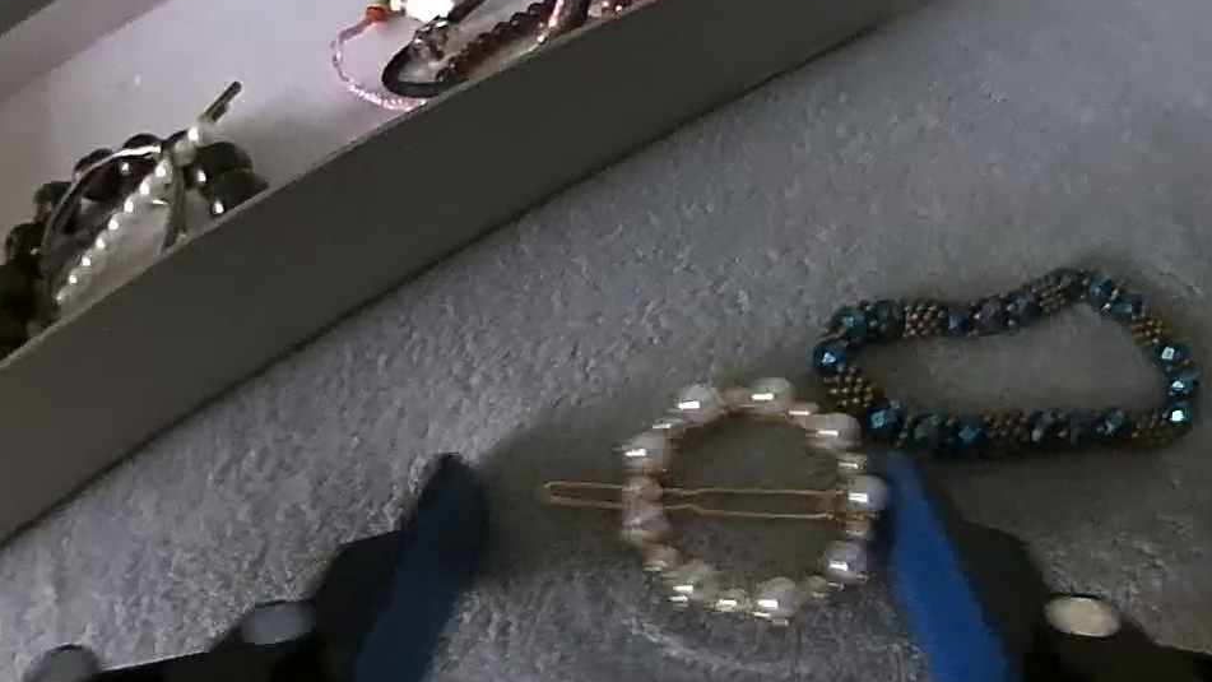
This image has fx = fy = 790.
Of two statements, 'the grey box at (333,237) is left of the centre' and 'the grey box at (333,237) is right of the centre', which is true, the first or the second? The first
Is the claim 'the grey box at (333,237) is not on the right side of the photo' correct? Yes
